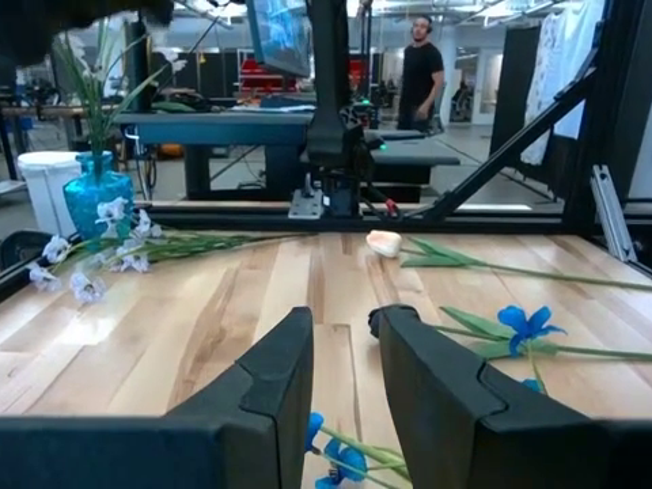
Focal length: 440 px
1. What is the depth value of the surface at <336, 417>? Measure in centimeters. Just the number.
29.6
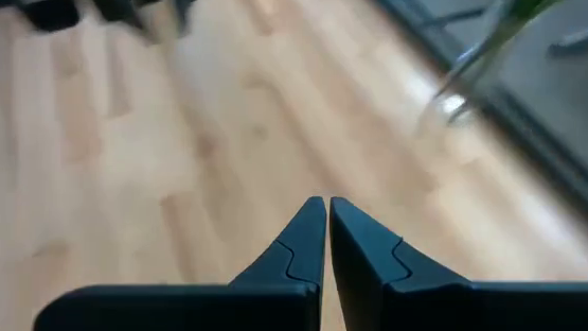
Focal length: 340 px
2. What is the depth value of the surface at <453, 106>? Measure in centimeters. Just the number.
42.6
